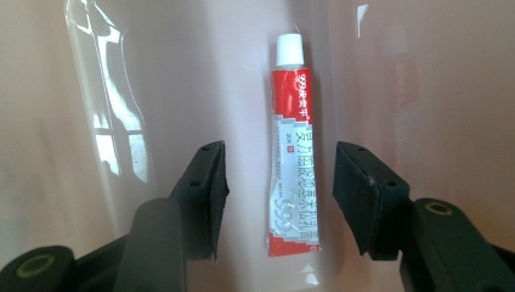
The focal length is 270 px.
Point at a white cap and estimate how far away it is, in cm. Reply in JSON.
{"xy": [289, 49], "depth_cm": 13.8}
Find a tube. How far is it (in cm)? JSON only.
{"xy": [294, 164], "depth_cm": 14.8}
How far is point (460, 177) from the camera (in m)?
0.18
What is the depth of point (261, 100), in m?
0.15
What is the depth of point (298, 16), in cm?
14.9
